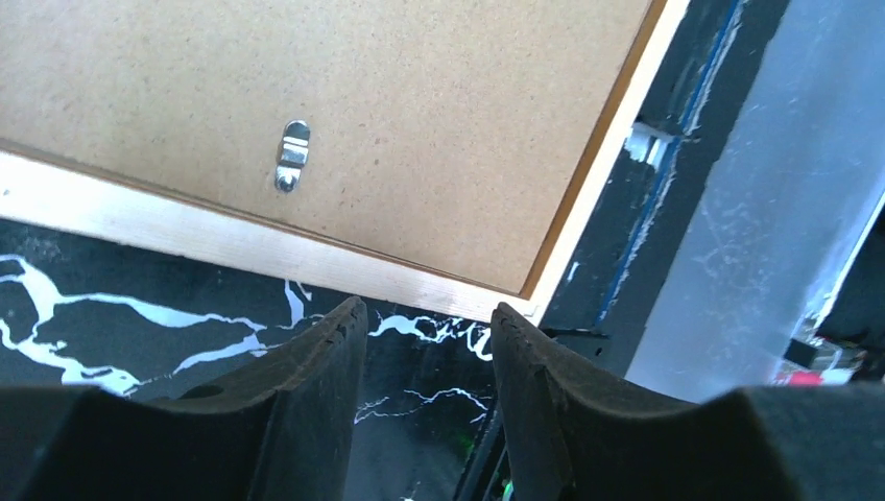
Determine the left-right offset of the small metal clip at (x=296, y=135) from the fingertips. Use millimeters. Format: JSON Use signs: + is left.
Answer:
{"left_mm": 40}
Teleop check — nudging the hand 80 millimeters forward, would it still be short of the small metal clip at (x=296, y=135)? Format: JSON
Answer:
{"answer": false}
